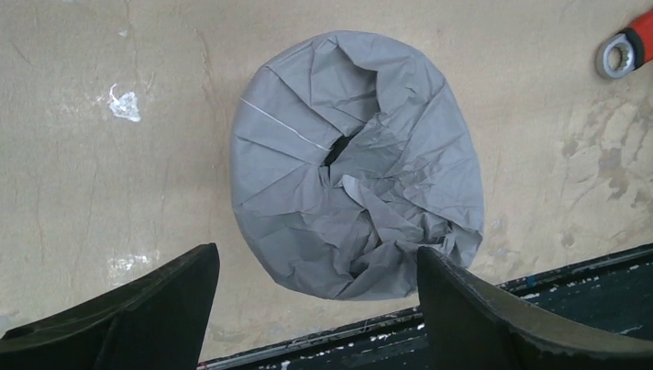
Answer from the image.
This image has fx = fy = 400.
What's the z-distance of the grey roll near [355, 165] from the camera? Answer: Maybe 157 mm.
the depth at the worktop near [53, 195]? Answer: Close to 238 mm.
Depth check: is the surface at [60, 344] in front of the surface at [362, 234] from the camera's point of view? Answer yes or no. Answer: yes
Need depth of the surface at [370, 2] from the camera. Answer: 259 mm.
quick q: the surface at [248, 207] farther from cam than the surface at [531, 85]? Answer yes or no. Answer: no
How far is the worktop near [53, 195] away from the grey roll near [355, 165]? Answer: About 193 mm.
